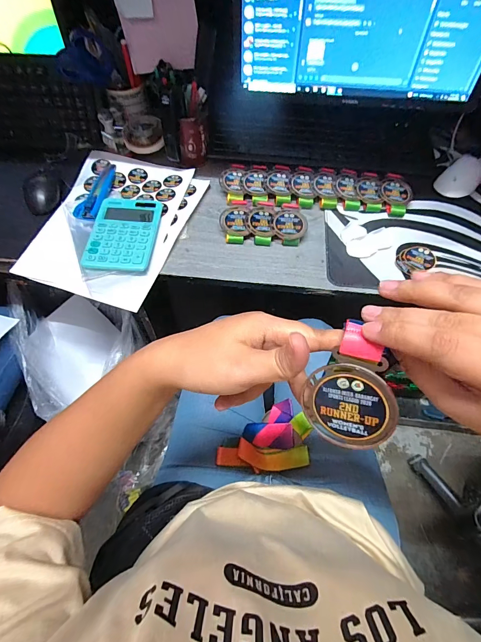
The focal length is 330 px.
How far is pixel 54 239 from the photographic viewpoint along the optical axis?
21.22 inches

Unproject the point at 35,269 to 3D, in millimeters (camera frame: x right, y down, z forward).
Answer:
(-322, -81, 515)

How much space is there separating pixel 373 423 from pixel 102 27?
0.75 metres

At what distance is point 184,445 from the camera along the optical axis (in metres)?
0.52

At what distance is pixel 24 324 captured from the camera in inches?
26.19

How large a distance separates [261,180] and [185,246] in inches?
7.65

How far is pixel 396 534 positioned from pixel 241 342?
0.44 meters

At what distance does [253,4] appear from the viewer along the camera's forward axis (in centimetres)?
53.2

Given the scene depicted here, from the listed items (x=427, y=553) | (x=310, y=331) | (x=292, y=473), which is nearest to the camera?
(x=310, y=331)

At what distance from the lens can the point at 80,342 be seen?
0.77m

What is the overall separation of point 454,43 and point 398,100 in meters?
0.10

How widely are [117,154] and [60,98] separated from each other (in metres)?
0.14

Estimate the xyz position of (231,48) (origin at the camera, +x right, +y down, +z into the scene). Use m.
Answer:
(-0.015, -0.476, 0.570)

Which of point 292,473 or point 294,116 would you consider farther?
point 294,116

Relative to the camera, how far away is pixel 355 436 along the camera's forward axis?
9.05 inches

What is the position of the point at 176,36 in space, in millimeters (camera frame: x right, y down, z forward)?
(-108, -486, 557)

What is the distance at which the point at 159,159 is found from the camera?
2.164ft

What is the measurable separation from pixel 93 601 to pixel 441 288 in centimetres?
32.0

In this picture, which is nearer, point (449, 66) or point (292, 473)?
point (292, 473)

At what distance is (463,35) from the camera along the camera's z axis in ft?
1.74

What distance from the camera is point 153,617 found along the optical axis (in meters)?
0.21

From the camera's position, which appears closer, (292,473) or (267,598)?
(267,598)

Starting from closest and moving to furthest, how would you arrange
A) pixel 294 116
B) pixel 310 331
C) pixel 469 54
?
1. pixel 310 331
2. pixel 469 54
3. pixel 294 116
